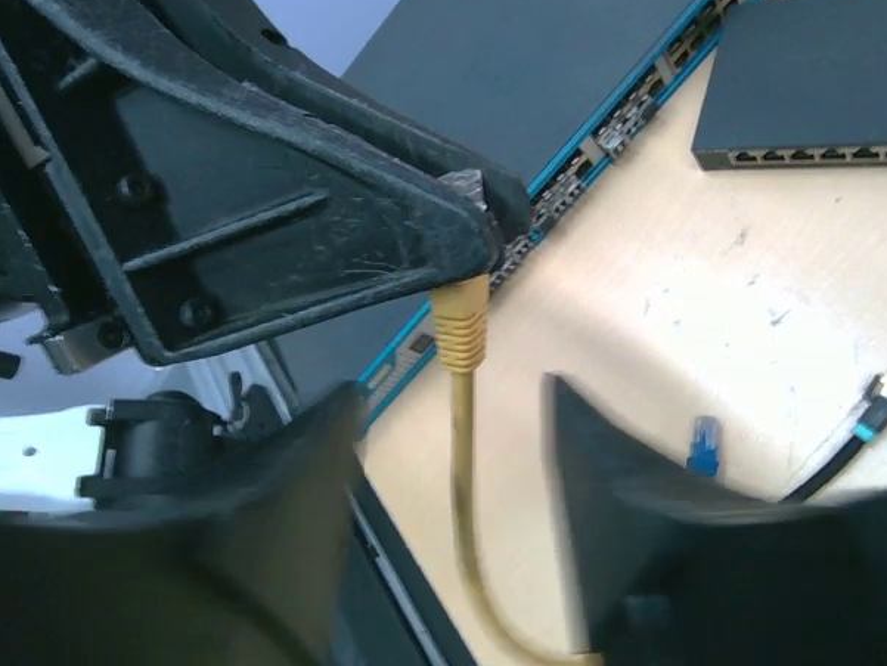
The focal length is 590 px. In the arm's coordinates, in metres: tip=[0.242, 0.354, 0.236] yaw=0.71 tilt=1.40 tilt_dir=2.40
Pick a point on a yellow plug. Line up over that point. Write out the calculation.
Yellow plug: at (459, 304)
Spot straight below the gripper: (696, 504)
Error right in the image ≈ 0.021 m, after correcting for the viewing angle (in raw pixels, the point is left of the landing spot)
Error up in the image ≈ 0.007 m
Image right, in the arm's axes = (cos(yaw), sin(yaw)) = (cos(0.71), sin(0.71)) = (0.758, 0.652)
Image up, in the arm's axes = (-sin(yaw), cos(yaw)) = (-0.652, 0.758)
Move = error right × image right + error up × image up = 0.021 × (0.758, 0.652) + 0.007 × (-0.652, 0.758) = (0.011, 0.019) m
Goal = tip + move = (0.242, 0.354) + (0.011, 0.019) = (0.253, 0.373) m
Distance to move = √(0.011² + 0.019²) = 0.022 m
Lined up before moving (within 0.02 m)? 0.022 ≥ 0.02, so no
